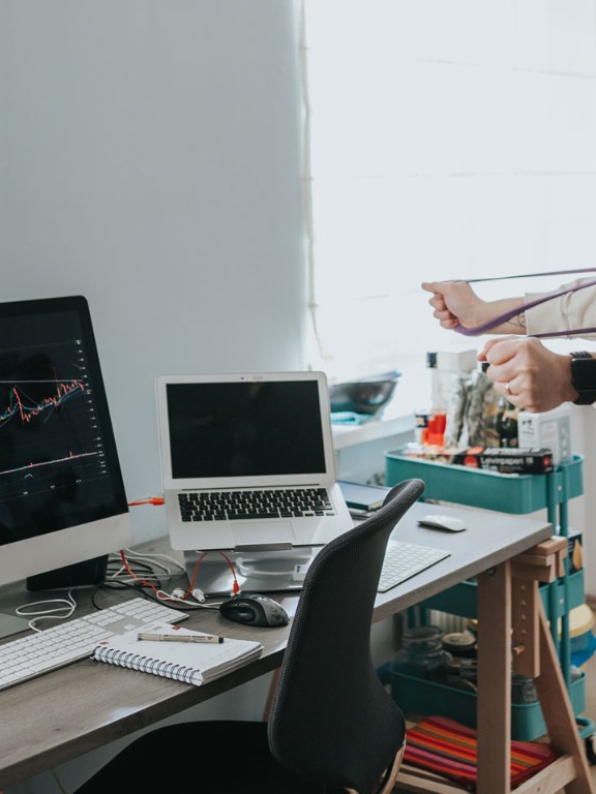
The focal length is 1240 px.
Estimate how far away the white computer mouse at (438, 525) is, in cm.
259.5
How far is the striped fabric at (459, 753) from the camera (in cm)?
281.2
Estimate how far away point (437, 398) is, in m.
3.219
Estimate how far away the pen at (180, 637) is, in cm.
190.8
